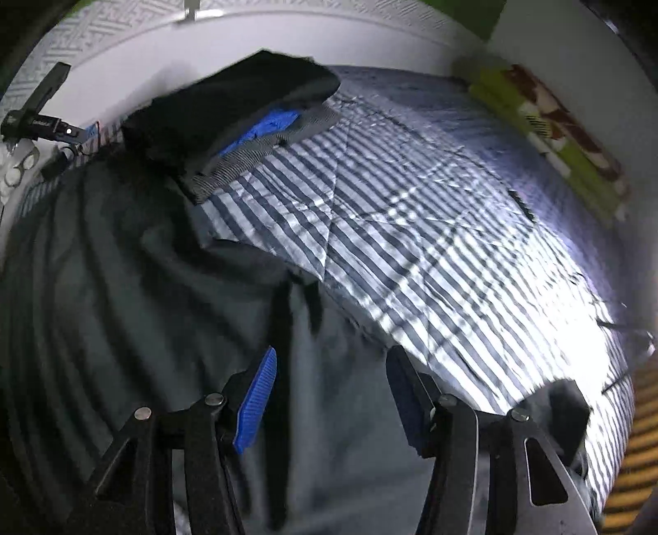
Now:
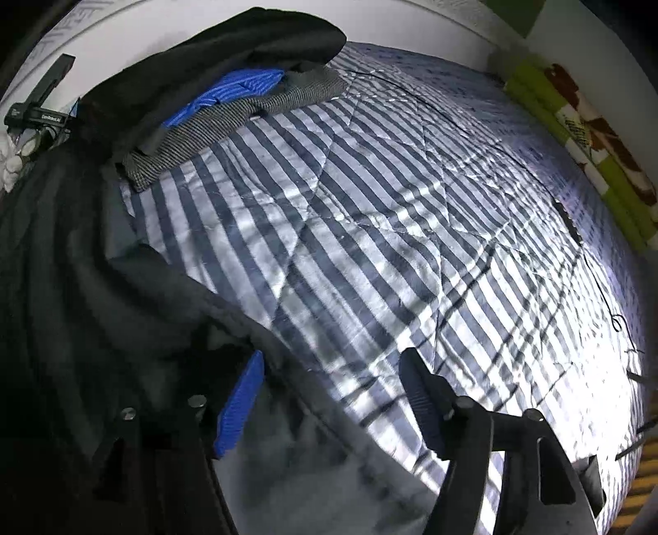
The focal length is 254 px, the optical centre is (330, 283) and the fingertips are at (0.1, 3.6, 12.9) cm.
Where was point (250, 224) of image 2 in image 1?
[296, 223]
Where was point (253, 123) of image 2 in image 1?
[275, 151]
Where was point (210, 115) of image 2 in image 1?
[250, 146]
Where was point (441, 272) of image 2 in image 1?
[421, 245]
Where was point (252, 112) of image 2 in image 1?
[276, 143]
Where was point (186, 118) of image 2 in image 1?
[234, 148]
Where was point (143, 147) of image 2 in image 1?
[204, 169]
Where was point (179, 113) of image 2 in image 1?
[232, 144]
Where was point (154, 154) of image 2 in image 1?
[210, 175]
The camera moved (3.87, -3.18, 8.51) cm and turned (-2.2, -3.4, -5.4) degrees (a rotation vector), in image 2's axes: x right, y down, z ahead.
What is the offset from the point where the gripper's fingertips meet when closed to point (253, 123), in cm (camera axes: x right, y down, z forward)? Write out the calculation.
Same point in image 1: (275, 151)
Lens distortion: too large to triangulate
Estimated depth ~ 20.0 cm
Right of the camera ~ -7.4 cm
Down from the camera ~ -15.5 cm
Offset = (right, down, depth) - fingertips = (-7.4, -15.5, 20.0) - (0.1, 3.6, 12.9) = (-7.5, -19.1, 7.1) cm
Between the fingers? no
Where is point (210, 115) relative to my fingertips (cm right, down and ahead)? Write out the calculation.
Same point in image 1: (250, 146)
Lens distortion: too large to triangulate
Estimated depth ~ 16.0 cm
Right of the camera ~ -10.0 cm
Down from the camera ~ -14.1 cm
Offset = (right, down, depth) - fingertips = (-10.0, -14.1, 16.0) - (0.1, 3.6, 12.9) = (-10.1, -17.7, 3.1) cm
Between the fingers? no
